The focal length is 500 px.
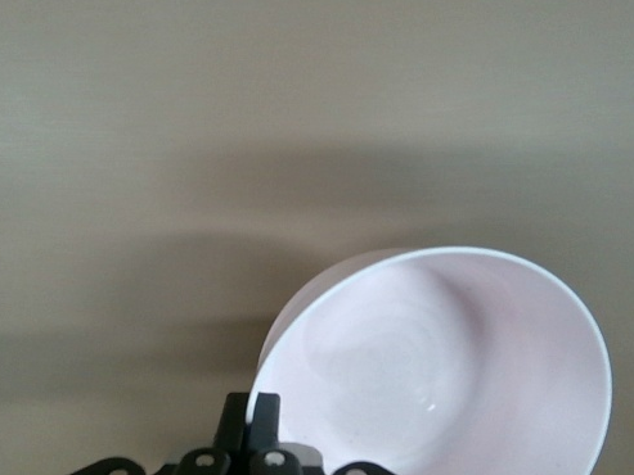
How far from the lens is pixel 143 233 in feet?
0.717

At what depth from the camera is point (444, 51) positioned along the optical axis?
0.773 ft

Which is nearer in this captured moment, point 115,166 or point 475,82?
point 115,166

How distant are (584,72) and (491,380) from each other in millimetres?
159

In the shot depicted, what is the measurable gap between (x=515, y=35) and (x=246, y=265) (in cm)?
16.6

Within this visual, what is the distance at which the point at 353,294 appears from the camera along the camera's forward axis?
0.644 ft

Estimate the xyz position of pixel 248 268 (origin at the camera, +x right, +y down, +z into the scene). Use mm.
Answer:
(-32, 15, 231)

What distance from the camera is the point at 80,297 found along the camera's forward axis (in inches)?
8.52

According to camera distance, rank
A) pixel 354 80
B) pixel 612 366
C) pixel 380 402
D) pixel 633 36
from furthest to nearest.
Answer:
pixel 612 366
pixel 633 36
pixel 354 80
pixel 380 402

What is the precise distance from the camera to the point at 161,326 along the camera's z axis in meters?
0.226

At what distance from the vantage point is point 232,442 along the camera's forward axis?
128mm

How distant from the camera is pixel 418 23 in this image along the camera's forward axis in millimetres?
231

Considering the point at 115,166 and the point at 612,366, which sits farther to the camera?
the point at 612,366

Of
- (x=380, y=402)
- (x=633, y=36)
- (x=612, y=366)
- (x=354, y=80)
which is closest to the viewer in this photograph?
(x=380, y=402)

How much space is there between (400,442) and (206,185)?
0.138 metres

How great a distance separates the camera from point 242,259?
0.230m

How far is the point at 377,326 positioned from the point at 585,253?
0.137 metres

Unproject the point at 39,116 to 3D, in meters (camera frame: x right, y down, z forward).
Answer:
(-0.116, -0.051, 0.202)

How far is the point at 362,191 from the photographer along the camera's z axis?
237 millimetres

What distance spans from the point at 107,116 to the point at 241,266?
0.288 ft

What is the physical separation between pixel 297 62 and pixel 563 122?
135 mm

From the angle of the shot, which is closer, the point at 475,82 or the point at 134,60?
the point at 134,60

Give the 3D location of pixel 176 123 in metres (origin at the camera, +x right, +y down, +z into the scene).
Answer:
(-0.061, -0.049, 0.215)
